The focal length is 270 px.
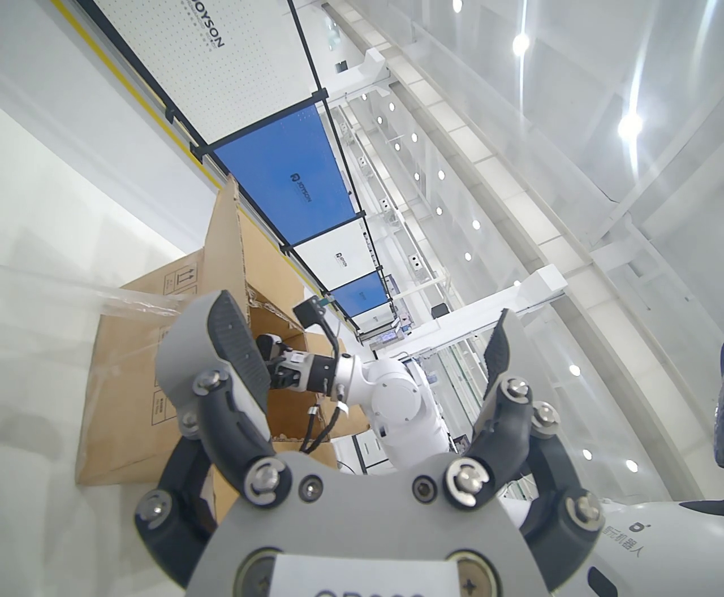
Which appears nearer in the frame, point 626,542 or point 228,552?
point 228,552

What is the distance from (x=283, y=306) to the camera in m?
0.528

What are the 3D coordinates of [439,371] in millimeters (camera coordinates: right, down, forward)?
(1758, 1776, 6594)

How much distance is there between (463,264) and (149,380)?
7.127 meters

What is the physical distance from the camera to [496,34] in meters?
4.207

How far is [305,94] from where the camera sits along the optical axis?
205.2 centimetres

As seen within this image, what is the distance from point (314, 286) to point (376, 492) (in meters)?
4.351

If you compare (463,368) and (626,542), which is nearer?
(626,542)

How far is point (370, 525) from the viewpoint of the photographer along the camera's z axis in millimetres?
53

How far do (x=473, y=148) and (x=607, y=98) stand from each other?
2435 mm

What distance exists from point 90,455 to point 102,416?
38 mm

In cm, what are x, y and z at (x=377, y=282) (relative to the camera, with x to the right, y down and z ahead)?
(17.6, -28.8, 480.6)

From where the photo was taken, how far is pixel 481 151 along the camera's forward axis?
17.708 feet

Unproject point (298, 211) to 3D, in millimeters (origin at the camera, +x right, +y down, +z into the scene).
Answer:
(-775, -979, 2999)

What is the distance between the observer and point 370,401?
0.382m

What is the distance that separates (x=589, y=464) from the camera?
16.092 ft

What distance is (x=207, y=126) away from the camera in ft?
6.645

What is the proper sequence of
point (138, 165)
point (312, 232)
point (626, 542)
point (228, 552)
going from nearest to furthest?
point (228, 552), point (626, 542), point (138, 165), point (312, 232)

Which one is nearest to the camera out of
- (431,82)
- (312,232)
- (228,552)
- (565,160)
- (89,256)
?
(228,552)

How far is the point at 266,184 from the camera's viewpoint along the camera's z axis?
259.8 centimetres

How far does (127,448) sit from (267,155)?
2641mm

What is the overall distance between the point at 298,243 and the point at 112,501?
334.1 centimetres

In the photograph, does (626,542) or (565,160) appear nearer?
(626,542)
